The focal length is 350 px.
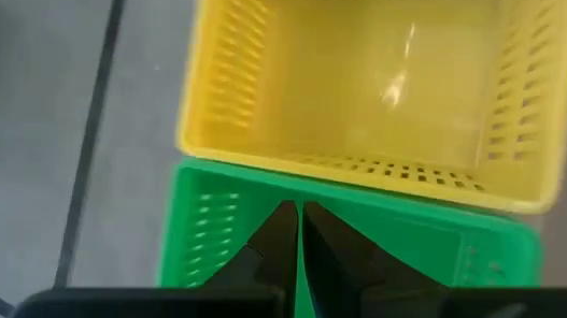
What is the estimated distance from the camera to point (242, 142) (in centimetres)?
24.3

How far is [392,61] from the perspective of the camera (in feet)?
0.806

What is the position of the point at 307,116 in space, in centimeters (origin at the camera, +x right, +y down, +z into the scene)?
(1.8, -3.2, 26.5)

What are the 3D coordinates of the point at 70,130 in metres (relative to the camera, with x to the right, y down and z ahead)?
(-0.235, -0.031, 0.371)

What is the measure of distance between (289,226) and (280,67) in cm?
20.1

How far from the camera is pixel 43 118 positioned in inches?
15.26

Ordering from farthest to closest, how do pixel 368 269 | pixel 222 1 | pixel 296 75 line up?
pixel 296 75, pixel 222 1, pixel 368 269

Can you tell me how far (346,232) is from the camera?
0.271 ft

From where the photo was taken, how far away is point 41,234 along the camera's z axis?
14.78 inches

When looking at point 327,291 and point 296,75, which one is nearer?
point 327,291

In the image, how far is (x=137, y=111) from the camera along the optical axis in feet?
1.112

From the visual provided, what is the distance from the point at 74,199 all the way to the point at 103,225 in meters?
0.051

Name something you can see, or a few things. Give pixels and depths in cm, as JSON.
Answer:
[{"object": "green basket", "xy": [200, 243], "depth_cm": 21.8}, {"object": "yellow basket", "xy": [372, 66], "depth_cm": 25.0}]

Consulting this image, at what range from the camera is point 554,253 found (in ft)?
0.737

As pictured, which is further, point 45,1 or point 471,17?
point 45,1

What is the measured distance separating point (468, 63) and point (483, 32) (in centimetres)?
2.1

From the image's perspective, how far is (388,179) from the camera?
159mm

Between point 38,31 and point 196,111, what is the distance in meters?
0.343
